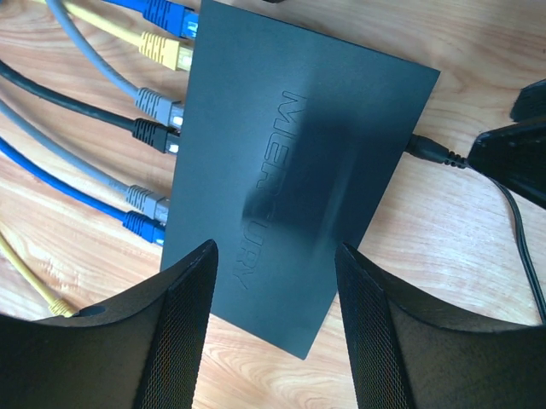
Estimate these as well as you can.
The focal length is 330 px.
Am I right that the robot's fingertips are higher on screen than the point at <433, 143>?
no
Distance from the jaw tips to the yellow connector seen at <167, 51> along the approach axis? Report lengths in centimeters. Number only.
7.6
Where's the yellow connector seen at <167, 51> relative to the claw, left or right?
left
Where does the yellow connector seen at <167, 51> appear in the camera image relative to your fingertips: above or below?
above
